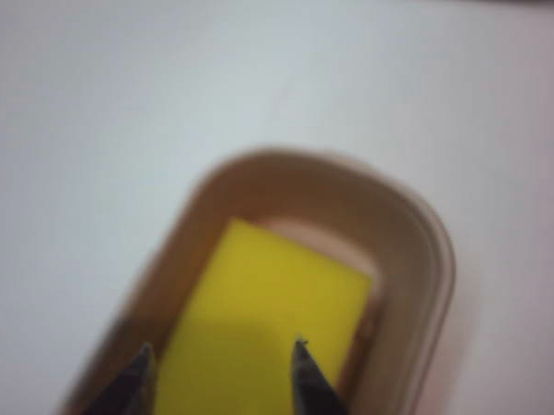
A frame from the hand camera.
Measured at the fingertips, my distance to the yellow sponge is 0.083 m.
